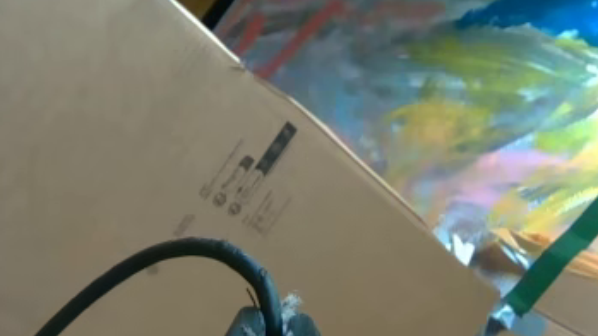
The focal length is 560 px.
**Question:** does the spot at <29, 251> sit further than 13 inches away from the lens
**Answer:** Yes.

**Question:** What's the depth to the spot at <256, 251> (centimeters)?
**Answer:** That's 67.1 centimeters.

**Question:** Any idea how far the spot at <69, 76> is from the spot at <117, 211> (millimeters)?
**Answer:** approx 143 millimeters

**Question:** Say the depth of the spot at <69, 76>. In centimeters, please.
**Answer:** Somewhere near 48.1 centimeters.

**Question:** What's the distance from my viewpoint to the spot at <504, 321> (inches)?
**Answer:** It's about 41.2 inches away.

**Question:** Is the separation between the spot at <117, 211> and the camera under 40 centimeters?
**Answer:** No.

